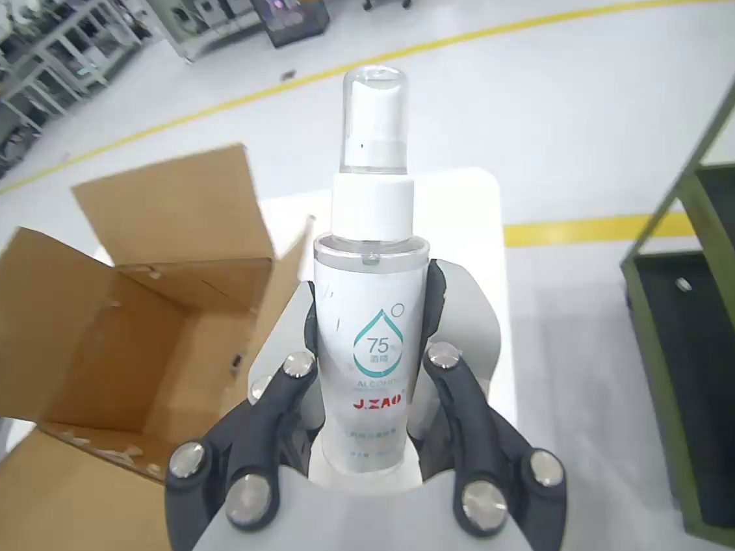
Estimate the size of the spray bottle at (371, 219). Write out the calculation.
Actual size ≈ 14.2 cm
Opposite edges: (371, 65), (371, 472)
Apparent size = 472 − 65 = 407 px
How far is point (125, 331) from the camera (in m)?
0.476
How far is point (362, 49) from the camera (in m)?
2.072
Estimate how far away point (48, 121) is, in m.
3.897
